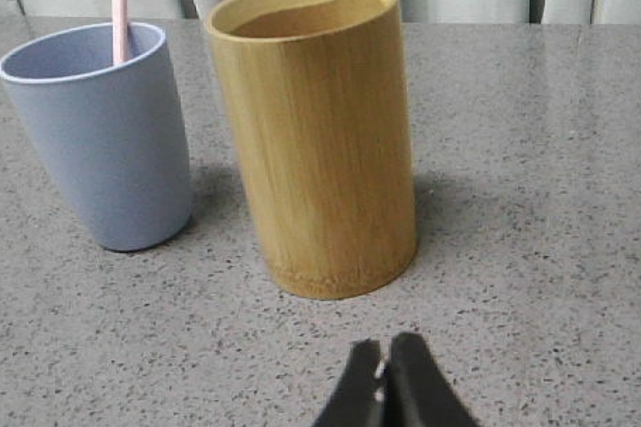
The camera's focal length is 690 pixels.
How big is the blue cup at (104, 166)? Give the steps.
Physical size ~ 11.8 cm
Endpoints: (76, 29), (122, 250)
Size in pixels = sqrt((122 - 76)**2 + (250 - 29)**2) = 226 px
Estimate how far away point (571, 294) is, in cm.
31.8
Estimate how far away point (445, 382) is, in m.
0.096
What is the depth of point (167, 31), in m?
0.680
